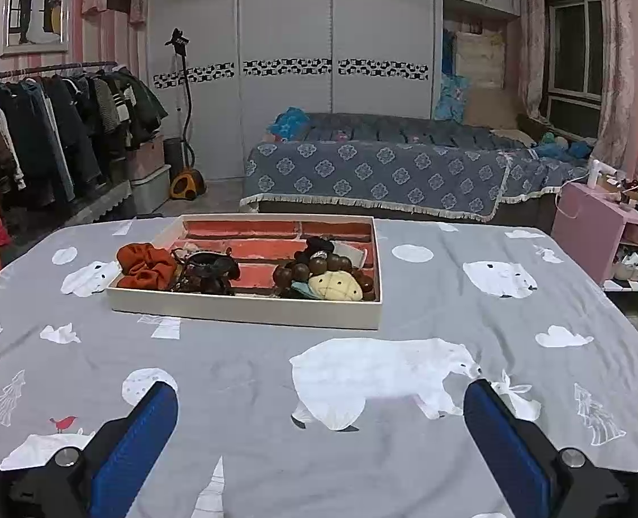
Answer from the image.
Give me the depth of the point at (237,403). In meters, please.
0.272 meters

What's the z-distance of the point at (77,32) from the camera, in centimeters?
184.5 centimeters

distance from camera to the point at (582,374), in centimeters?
27.2 centimeters

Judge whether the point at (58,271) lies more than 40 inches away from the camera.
no

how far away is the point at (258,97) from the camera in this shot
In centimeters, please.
325.7 centimeters

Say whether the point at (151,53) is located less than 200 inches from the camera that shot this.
yes

